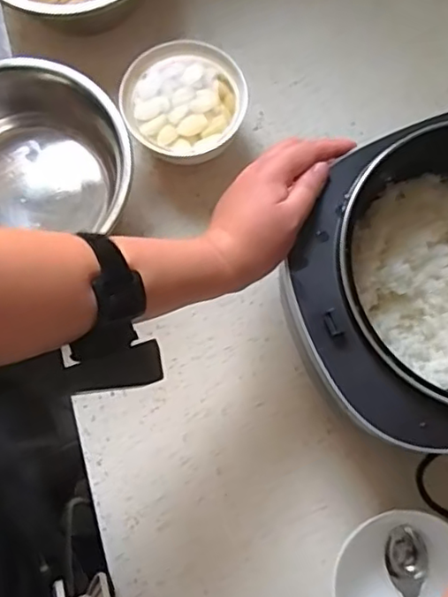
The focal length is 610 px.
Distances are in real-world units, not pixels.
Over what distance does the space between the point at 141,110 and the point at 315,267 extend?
272 mm

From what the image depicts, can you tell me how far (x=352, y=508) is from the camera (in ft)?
1.993

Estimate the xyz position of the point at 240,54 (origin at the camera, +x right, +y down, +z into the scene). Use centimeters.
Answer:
(2.1, -28.8, 70.5)

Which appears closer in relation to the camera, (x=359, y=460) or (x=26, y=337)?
(x=26, y=337)

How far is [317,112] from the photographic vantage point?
688 mm

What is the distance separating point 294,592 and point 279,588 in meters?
0.014

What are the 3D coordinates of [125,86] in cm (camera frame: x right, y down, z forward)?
(-9.8, -21.5, 61.2)

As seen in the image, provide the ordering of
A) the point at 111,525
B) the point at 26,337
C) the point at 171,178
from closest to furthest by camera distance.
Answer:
the point at 26,337 → the point at 111,525 → the point at 171,178

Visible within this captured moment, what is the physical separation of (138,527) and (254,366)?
0.623 ft

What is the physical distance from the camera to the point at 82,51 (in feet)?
2.322

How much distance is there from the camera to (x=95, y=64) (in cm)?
71.1

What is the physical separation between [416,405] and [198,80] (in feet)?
1.292

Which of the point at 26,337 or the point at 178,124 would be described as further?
the point at 178,124

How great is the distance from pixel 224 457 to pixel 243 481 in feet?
0.098

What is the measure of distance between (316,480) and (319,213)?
27.6 cm

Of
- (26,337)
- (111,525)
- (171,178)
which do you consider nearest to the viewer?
(26,337)

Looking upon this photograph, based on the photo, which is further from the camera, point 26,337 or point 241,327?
point 241,327

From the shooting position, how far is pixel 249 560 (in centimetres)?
60.1

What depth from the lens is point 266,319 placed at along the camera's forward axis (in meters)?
0.640

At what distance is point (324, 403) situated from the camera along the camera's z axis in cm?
62.3

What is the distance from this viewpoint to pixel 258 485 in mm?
615

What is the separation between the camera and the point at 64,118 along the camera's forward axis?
673 mm

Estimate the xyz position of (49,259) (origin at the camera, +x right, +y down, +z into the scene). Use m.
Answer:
(-0.105, -0.024, 0.374)
